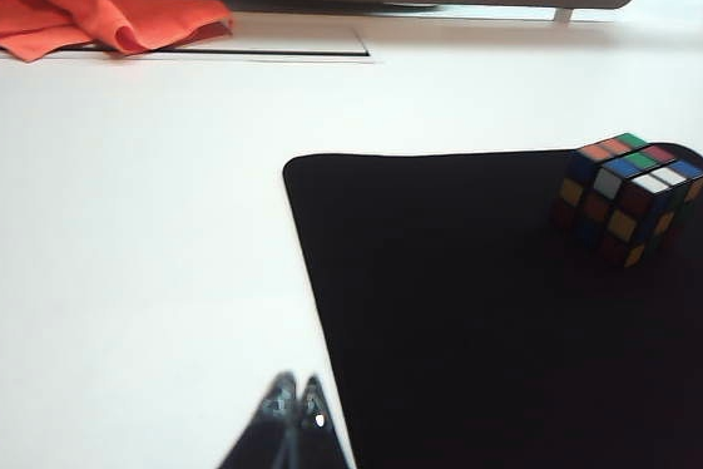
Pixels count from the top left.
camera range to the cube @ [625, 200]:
34 centimetres
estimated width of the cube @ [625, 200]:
8 centimetres
